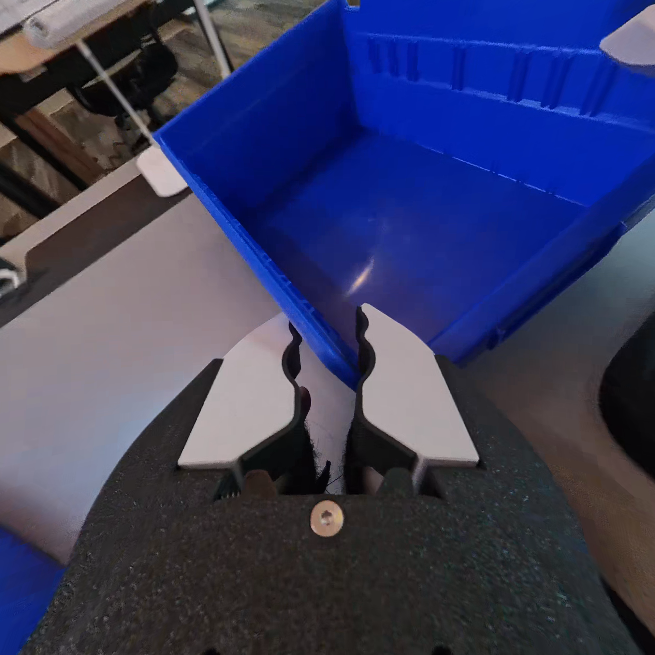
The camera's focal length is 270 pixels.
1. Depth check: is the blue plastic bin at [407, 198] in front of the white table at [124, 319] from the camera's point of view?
yes
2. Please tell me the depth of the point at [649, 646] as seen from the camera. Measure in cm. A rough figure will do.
11 centimetres
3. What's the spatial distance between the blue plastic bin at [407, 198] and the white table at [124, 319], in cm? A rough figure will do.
31 centimetres
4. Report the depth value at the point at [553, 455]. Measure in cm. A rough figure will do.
16 centimetres
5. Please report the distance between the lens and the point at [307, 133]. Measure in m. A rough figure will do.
0.30 metres
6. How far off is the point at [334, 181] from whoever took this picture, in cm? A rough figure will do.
29 centimetres
